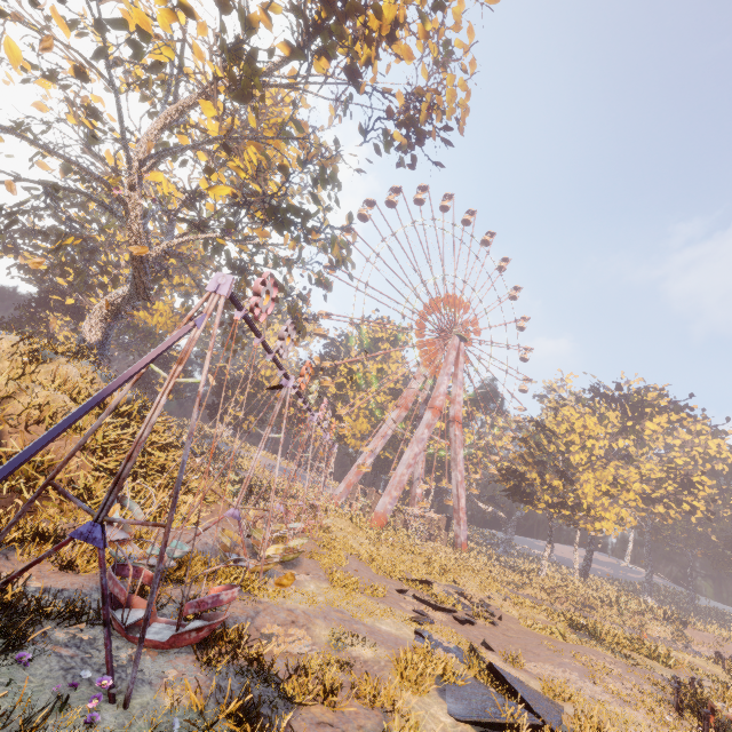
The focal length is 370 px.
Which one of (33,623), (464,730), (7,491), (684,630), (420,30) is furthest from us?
(684,630)

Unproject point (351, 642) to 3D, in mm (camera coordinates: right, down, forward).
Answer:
(-358, 6910, 9156)

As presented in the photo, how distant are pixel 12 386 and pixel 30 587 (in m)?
8.55

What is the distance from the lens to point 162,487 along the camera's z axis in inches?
588

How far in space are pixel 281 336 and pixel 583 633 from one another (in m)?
23.3

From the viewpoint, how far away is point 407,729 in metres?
5.60

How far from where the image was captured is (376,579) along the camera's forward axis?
1702 centimetres

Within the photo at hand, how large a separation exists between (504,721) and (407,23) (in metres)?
23.1

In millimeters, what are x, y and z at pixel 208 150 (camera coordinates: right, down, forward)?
(-8916, -12223, 20750)

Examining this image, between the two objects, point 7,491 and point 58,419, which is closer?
point 7,491

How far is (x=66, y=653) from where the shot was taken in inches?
216

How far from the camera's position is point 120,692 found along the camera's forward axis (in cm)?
491

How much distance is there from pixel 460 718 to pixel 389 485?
109 feet

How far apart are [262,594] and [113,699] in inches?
236

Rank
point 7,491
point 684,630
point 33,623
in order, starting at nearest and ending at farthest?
1. point 33,623
2. point 7,491
3. point 684,630

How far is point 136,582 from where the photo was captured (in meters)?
8.73

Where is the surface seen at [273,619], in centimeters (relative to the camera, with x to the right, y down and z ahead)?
(-228, 628, 907)

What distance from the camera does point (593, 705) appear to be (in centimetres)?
945

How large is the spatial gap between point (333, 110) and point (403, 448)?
67671mm

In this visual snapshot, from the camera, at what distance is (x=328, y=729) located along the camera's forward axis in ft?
18.4

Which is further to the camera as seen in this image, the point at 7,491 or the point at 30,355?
the point at 30,355

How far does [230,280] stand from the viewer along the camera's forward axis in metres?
6.71

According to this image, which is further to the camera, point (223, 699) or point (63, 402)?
point (63, 402)
